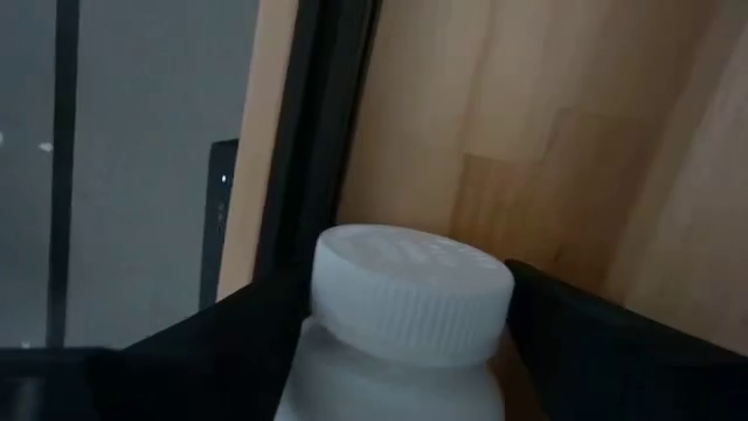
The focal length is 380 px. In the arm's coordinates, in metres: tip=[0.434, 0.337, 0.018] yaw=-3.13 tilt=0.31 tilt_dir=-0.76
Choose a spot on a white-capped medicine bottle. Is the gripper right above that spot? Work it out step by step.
White-capped medicine bottle: pixel (411, 291)
Where the gripper would land: (411, 279)
Offset right in the picture: about 0.005 m
Offset up in the picture: about 0.010 m (measured in the arm's xy plane; from this camera angle, the point appears below the landing spot)
Picture right, in the arm's axes = (cos(yaw), sin(yaw)) = (cos(-3.13), sin(-3.13)) = (-1.000, -0.012)
Picture up, in the arm's axes = (-sin(yaw), cos(yaw)) = (0.012, -1.000)
Move = offset right * picture right + offset up * picture up = 0.005 * (-1.000, -0.012) + 0.010 * (0.012, -1.000) = (-0.005, -0.010) m
Goal = tip + move = (0.434, 0.337) + (-0.005, -0.010) = (0.429, 0.327) m
Distance to move = sqrt((-0.005)^2 + (-0.010)^2) = 0.011 m
Lined up (within 0.02 m)? 0.011 < 0.02, so yes
